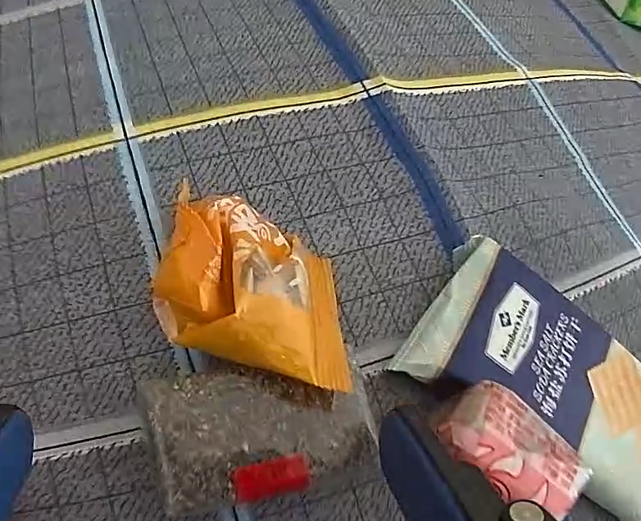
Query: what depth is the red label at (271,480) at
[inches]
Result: I'd say 4.6 in.
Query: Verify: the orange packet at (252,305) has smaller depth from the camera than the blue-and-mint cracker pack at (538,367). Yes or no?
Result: Yes.
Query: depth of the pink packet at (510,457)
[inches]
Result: Roughly 4.9 in.
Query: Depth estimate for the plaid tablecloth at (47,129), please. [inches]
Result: It's 7.0 in away.
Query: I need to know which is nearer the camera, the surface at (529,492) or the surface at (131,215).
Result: I'd say the surface at (529,492).
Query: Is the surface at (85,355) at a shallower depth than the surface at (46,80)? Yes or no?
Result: Yes.
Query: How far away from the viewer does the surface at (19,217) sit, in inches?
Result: Estimated at 6.3 in.
